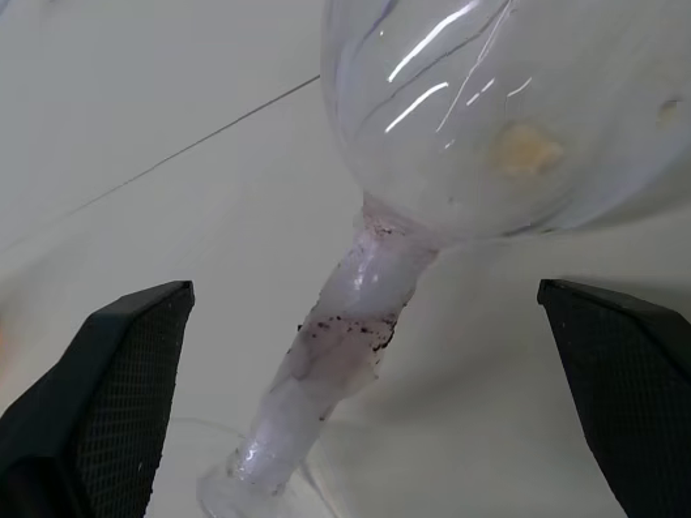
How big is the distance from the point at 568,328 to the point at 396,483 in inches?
2.32

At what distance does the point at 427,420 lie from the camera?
118 mm

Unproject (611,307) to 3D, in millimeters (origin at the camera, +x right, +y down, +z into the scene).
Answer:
(41, 7, 82)

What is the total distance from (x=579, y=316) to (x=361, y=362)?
0.142 ft

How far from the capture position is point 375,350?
110 mm

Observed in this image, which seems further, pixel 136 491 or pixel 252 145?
pixel 252 145

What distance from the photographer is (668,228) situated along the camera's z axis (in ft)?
0.333

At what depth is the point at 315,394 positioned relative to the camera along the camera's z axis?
113 mm

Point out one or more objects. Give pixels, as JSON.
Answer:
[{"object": "wine glass", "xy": [426, 157]}]

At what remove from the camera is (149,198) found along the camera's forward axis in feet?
0.841

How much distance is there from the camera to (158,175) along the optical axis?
25.5 centimetres

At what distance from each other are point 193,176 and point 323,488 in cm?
15.2

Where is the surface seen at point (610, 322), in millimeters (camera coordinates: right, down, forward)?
(40, 10, 80)

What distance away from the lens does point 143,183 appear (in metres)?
0.264

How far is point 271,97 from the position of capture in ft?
0.680

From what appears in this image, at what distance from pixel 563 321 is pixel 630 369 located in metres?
0.017

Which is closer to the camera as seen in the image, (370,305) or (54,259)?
(370,305)

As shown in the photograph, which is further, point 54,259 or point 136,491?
point 54,259
